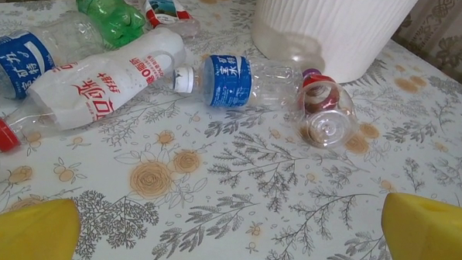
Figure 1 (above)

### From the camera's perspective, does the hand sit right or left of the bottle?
right

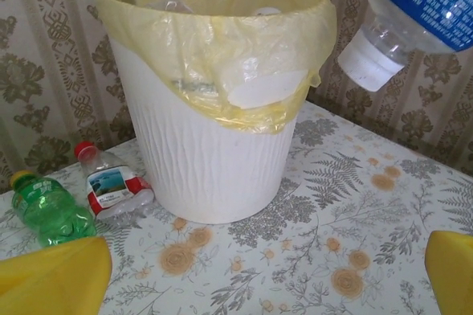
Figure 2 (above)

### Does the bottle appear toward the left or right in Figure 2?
left

